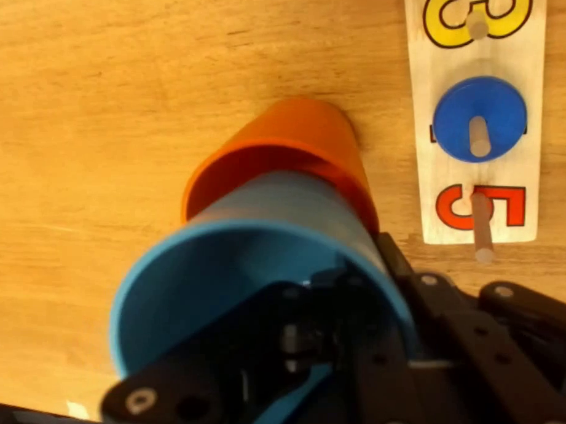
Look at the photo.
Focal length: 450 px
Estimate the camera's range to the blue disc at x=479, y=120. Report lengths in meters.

0.192 m.

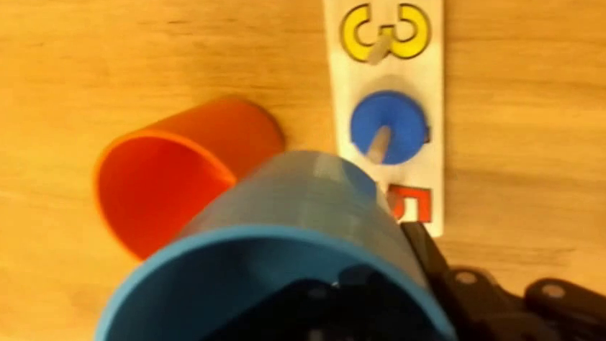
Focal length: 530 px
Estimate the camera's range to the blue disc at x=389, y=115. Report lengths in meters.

0.255 m.

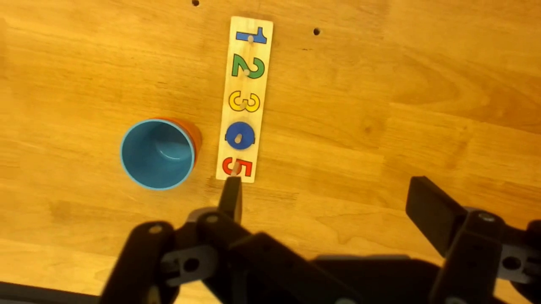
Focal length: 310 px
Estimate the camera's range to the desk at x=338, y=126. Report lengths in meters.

0.434 m.

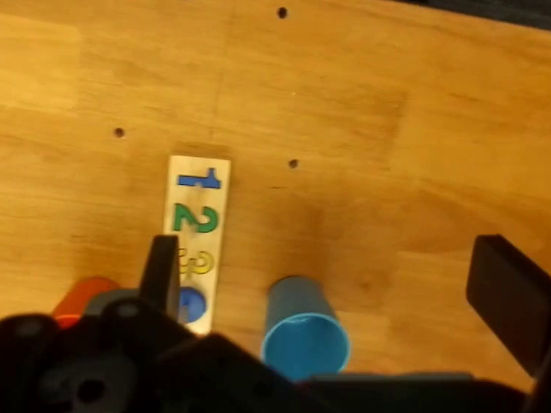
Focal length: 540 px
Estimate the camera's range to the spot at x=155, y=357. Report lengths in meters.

0.096 m.

